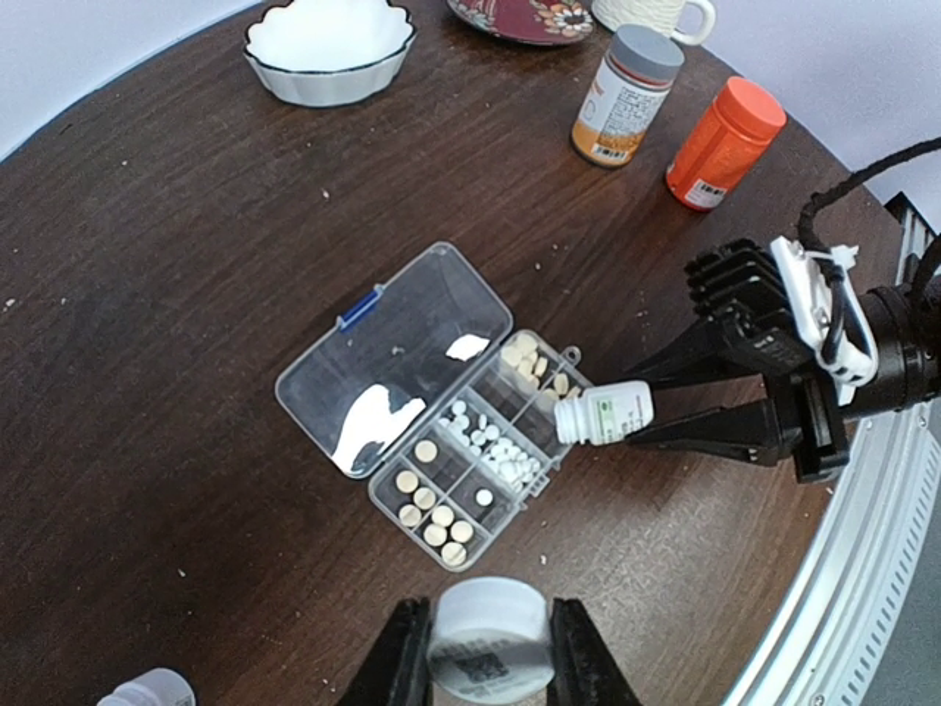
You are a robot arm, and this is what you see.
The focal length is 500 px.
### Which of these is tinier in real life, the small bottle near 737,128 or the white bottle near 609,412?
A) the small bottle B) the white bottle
B

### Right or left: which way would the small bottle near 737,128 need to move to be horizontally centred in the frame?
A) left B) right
A

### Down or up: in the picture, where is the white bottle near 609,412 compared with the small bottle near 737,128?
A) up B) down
B

